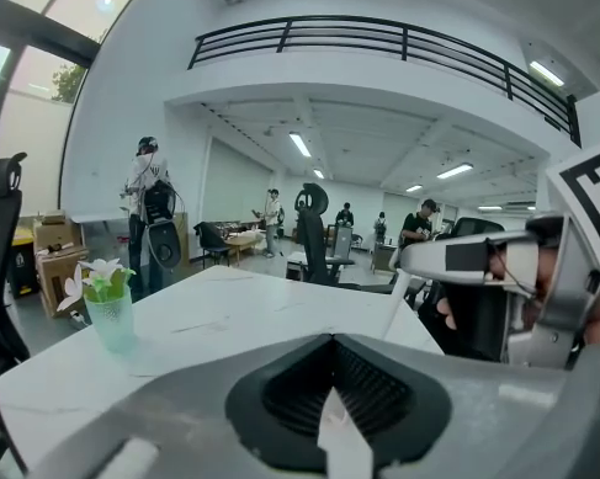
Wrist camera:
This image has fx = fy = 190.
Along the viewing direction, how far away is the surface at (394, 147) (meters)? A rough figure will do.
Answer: 3.00 meters.
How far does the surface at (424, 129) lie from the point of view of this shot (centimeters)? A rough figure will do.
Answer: 212 centimeters.
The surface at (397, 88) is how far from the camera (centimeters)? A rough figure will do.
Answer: 137 centimeters.
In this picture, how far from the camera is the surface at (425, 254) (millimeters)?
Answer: 129 millimeters.
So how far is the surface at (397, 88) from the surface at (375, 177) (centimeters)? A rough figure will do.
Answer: 311 centimeters.
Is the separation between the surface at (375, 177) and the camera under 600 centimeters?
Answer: Yes.
